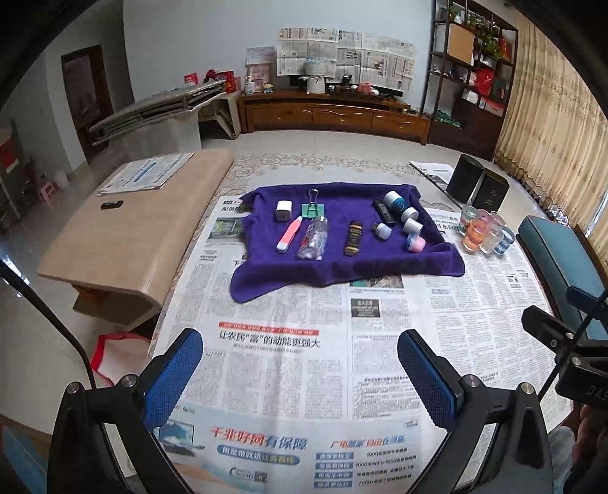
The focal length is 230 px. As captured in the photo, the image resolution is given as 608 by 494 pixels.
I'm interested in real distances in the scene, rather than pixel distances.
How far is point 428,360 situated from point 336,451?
206mm

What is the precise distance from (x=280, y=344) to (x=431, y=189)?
0.548 m

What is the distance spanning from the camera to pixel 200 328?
0.963ft

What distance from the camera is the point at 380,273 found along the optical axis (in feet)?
1.126

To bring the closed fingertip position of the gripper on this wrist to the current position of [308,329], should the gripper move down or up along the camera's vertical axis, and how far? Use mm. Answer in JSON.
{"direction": "down", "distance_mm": 50}

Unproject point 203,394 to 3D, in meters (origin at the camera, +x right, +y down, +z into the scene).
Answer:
(-0.118, 0.158, 0.235)

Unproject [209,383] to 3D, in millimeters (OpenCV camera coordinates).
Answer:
(-112, 146, 245)

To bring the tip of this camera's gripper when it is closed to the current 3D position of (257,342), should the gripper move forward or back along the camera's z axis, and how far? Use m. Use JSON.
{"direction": "forward", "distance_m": 0.153}

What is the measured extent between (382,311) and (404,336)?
0.741ft

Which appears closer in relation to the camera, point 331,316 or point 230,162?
point 331,316

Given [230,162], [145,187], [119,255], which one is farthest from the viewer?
[230,162]

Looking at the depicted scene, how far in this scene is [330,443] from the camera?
0.203m

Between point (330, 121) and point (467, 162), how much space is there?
5.833ft

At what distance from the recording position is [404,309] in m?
0.313

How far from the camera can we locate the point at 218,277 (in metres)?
0.350

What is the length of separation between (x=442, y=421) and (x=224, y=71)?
2706mm

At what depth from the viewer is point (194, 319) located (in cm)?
30.2

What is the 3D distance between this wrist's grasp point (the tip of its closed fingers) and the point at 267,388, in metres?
0.164

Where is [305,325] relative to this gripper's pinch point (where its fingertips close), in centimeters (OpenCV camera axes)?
(0.7, 4.6, 17.0)

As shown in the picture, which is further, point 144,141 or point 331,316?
point 144,141

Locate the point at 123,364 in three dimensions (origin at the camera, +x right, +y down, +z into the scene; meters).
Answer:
(-0.450, 0.255, 0.426)

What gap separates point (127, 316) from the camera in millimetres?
406

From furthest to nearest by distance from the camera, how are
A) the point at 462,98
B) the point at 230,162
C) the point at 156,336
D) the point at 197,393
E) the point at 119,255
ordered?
the point at 462,98 → the point at 230,162 → the point at 119,255 → the point at 156,336 → the point at 197,393

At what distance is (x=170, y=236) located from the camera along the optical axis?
35.9 centimetres

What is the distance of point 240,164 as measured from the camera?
1.986ft

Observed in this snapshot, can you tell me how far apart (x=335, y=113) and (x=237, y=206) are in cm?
186.6

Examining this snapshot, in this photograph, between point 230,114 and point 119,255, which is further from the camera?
point 230,114
